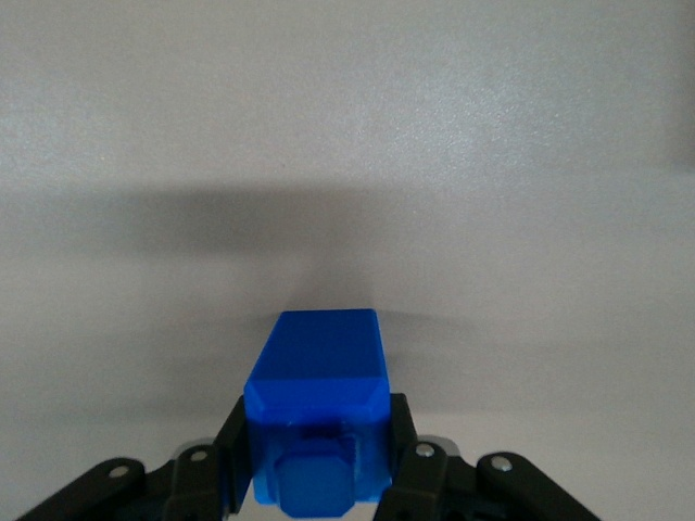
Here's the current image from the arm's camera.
Give the depth of pixel (83, 256) relative to the camera. (in inches)
Answer: 7.4
Give the depth of pixel (87, 439) relative to the camera. (in inches)
Answer: 8.2
Checking: how far is pixel (667, 185) from my camera right now? (in inches)
Answer: 7.2
How long would a straight line from pixel (83, 256) to pixel (667, 185) be? (in inches)
Answer: 10.4
